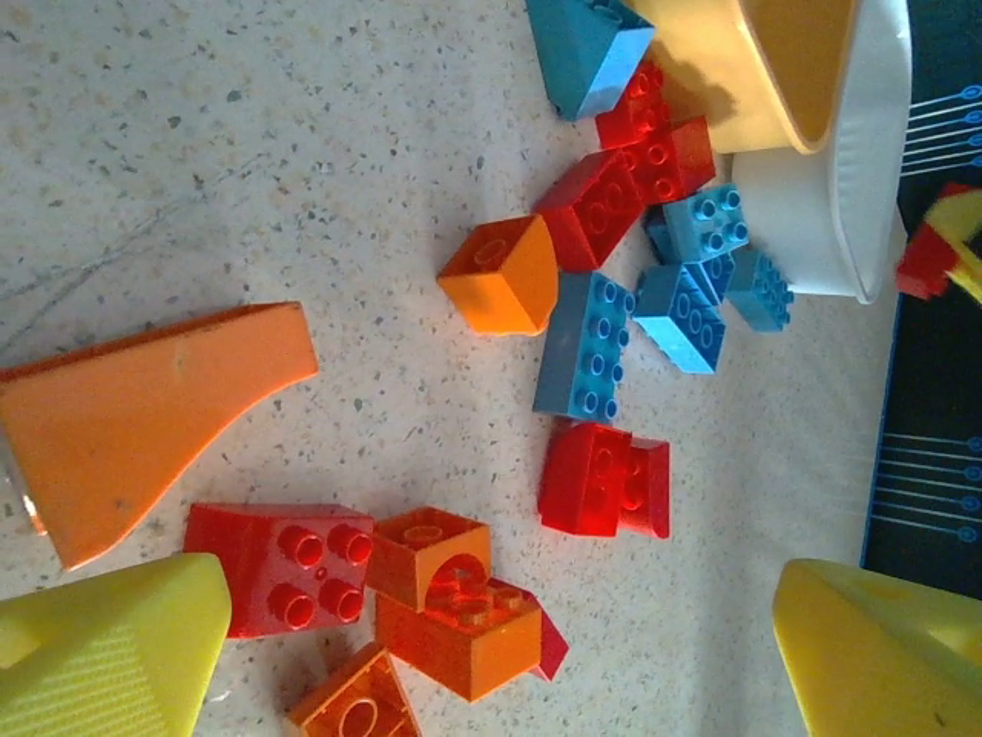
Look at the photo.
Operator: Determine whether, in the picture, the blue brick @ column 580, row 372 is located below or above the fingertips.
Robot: Above
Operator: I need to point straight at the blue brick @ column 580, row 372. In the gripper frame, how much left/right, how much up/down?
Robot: 0.034 m to the right, 0.043 m down
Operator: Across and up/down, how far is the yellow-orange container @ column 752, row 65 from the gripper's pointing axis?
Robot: 0.110 m to the right, 0.073 m up
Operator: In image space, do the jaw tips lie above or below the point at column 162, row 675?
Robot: Above
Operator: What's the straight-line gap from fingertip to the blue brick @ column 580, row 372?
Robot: 0.166 m
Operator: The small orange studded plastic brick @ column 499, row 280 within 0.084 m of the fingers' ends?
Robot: No
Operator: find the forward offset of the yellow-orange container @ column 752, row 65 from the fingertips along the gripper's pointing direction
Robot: 0.227 m
